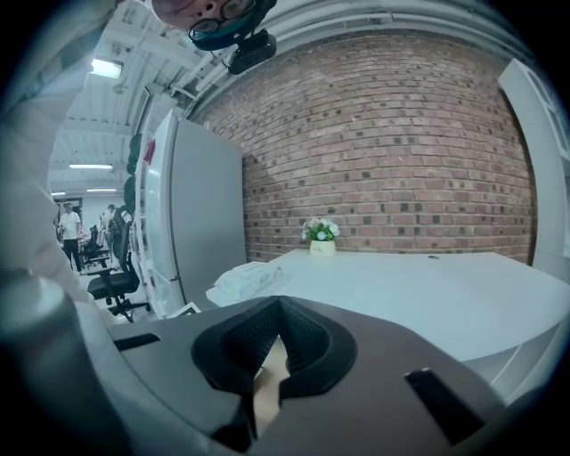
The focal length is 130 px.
What's farther from the viewpoint: point [331, 293] or point [211, 168]?
Point [211, 168].
In three-dimensional space, how far apart are point [331, 293] and point [346, 125]?
807 millimeters.
Depth check: which is nearer the camera, point [351, 225] or point [385, 313]?
Point [385, 313].
Give me the depth of point [346, 125].
591 millimeters.
Distance of point [367, 177] from the lens?
590 millimeters.
